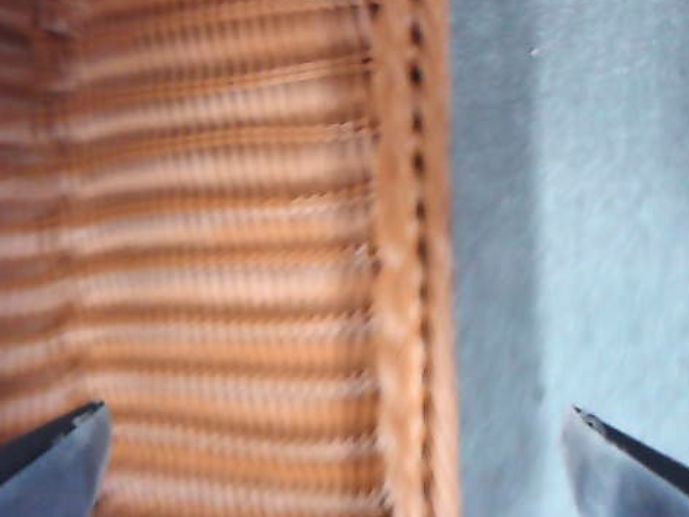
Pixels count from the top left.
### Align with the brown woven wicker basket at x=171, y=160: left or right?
Left.

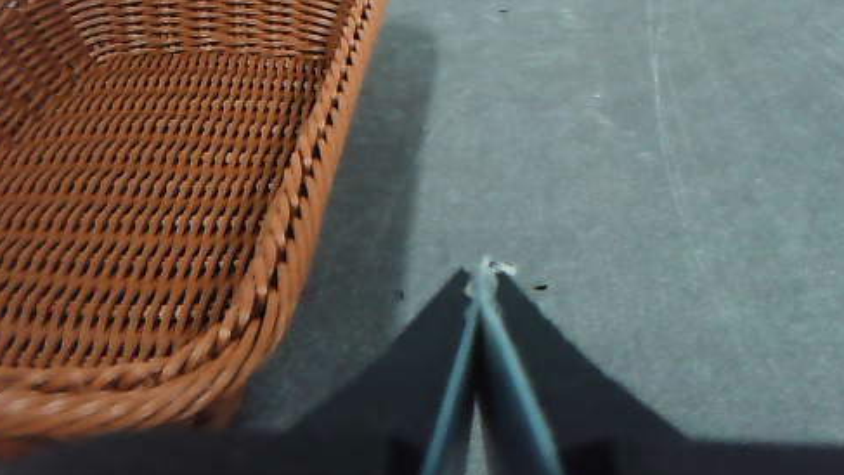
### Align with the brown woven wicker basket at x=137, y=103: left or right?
Left.

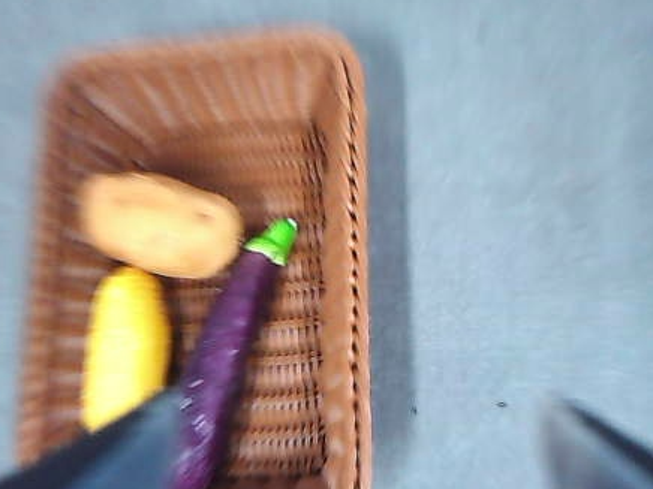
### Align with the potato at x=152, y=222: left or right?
Left.

